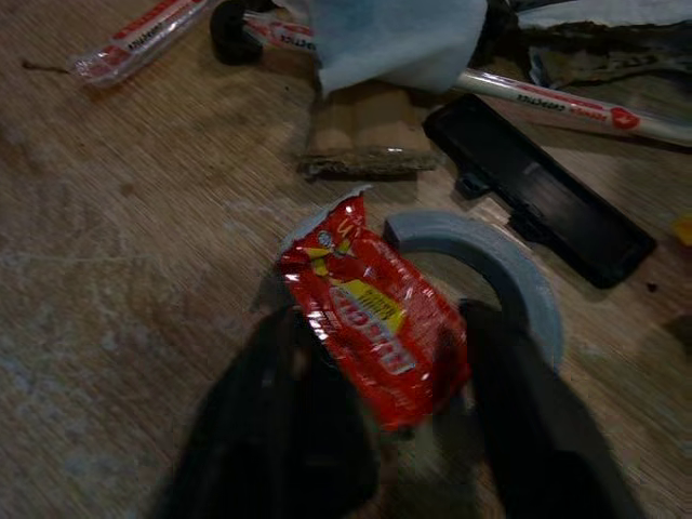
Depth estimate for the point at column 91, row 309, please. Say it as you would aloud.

Five inches.

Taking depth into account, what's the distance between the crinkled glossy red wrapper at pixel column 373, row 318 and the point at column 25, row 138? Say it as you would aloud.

Five inches.

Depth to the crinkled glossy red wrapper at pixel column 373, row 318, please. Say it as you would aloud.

Four inches.

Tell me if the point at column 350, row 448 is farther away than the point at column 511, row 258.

No.

